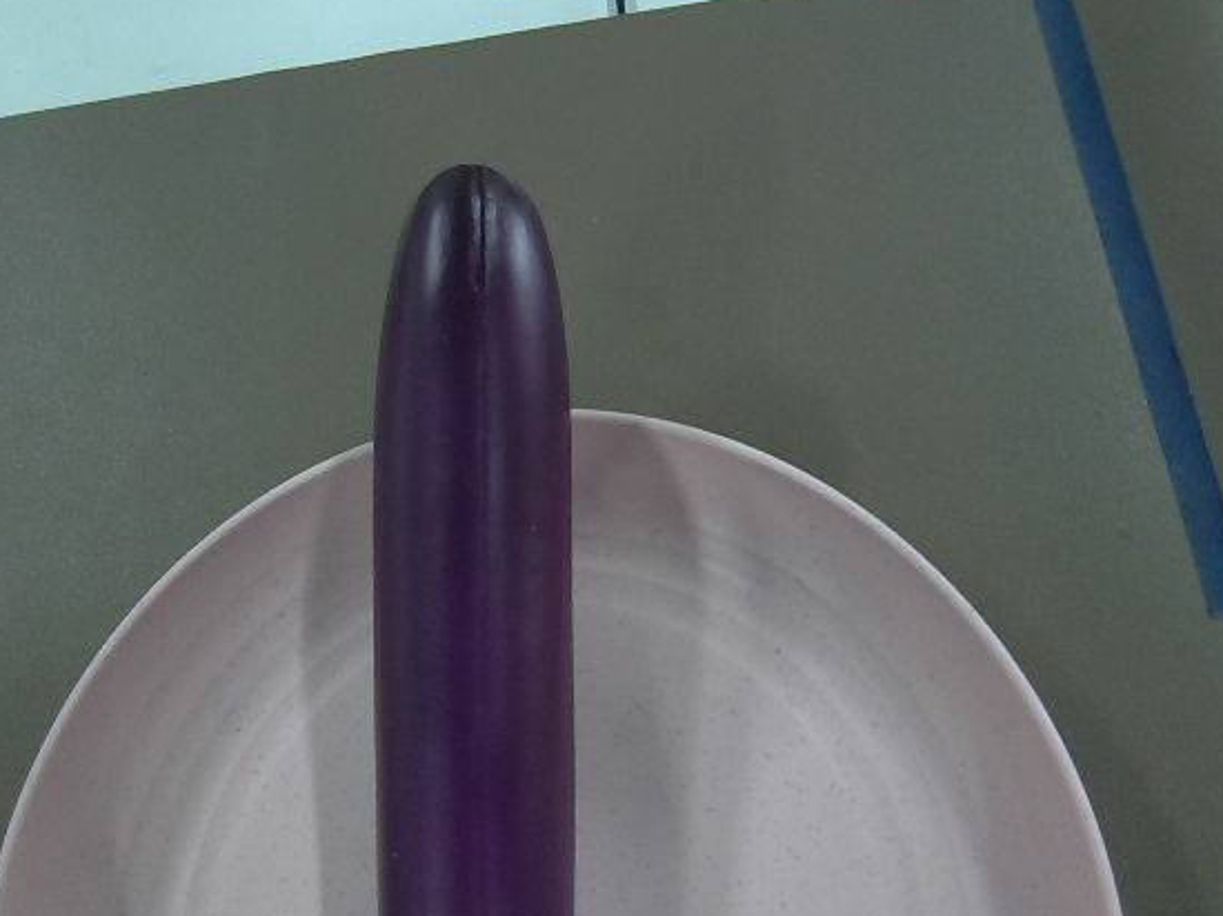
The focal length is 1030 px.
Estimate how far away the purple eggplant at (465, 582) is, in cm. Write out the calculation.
Physical span ≈ 3.9 cm
Edge pixels: (374, 583), (570, 581)
Apparent span = √((570 - 374)² + (583 - 581)²) = 196 px
Depth = focal length × physical span / apparent span = 1030 × 3.9 / 196 = 20.5 cm
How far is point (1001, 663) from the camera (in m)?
0.21
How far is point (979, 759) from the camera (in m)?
0.21
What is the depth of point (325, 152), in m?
0.31
